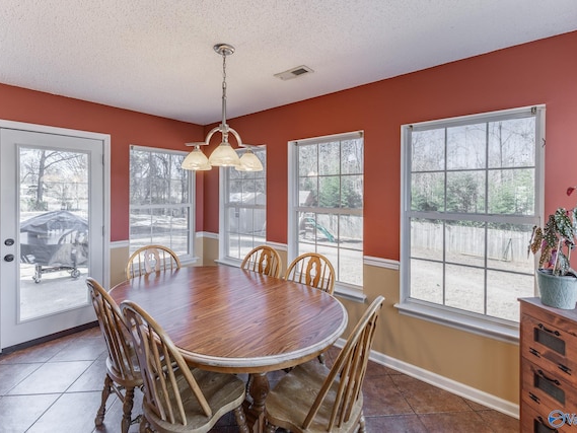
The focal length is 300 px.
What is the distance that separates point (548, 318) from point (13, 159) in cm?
421

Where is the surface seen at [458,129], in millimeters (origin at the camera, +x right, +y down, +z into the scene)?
(1300, -666, 2314)

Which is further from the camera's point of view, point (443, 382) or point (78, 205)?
point (78, 205)

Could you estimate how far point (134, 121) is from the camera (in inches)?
141

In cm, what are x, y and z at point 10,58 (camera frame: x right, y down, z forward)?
(-205, -117, 222)

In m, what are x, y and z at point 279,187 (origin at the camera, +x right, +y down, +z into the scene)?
(-0.10, -0.33, 3.41)

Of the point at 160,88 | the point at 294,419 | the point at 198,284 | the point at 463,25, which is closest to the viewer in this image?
the point at 294,419

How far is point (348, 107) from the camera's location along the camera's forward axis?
284cm

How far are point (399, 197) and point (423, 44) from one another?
112 cm

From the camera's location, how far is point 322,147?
122 inches

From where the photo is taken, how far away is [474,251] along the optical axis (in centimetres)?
227

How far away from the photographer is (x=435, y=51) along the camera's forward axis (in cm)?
212

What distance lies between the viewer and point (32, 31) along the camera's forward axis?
188 cm

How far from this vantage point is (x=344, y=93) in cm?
286

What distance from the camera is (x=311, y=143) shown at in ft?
10.4

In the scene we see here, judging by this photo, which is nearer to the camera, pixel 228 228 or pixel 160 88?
pixel 160 88

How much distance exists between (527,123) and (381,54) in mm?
1089

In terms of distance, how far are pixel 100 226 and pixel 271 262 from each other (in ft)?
6.62

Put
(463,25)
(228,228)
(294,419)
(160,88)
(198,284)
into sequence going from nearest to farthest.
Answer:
(294,419) < (463,25) < (198,284) < (160,88) < (228,228)

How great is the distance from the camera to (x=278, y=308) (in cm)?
184

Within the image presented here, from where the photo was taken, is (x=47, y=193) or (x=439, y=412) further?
(x=47, y=193)

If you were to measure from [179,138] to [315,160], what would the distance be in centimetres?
199

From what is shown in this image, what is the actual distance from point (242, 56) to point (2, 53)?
5.59ft
